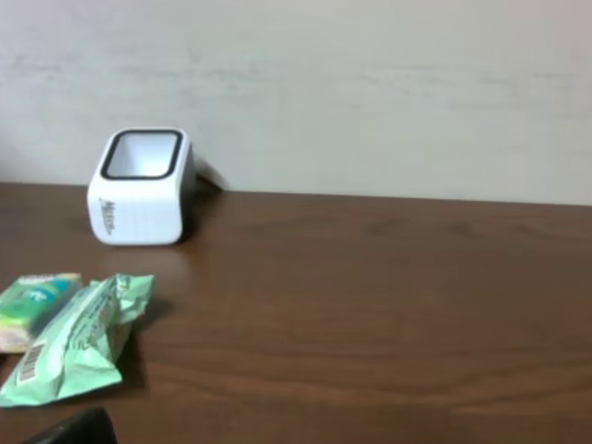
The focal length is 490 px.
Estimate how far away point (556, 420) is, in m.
0.31
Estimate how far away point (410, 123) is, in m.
0.57
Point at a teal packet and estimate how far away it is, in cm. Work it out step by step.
Position in the image: (67, 364)
Edge pixels: (44, 404), (142, 277)
Span in the image = √((142 - 44)² + (404 - 277)²) = 160 px
Actual span ≈ 10.5 cm
Depth = focal length × actual span / span in the image = 490 × 10.5 / 160 = 32.2 cm
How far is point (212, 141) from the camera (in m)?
0.59
